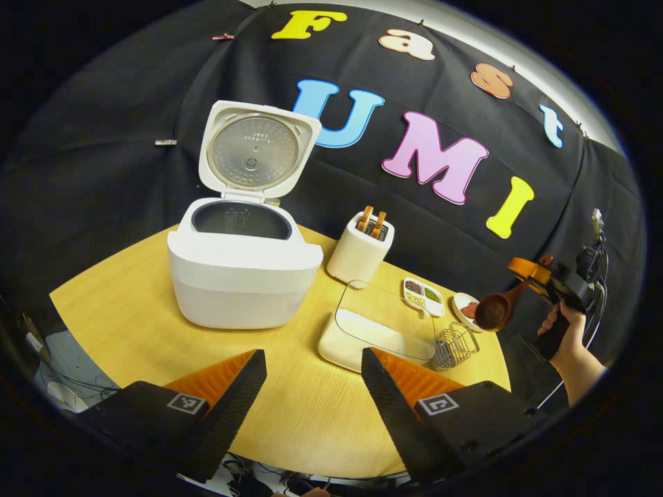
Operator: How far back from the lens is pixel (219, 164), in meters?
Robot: 0.408 m.
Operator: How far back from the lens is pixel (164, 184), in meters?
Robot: 0.746 m.
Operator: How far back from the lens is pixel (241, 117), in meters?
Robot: 0.343 m.
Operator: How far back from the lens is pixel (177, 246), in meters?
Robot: 0.233 m.
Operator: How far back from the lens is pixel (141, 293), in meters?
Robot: 0.315 m.
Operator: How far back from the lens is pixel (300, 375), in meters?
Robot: 0.318 m.
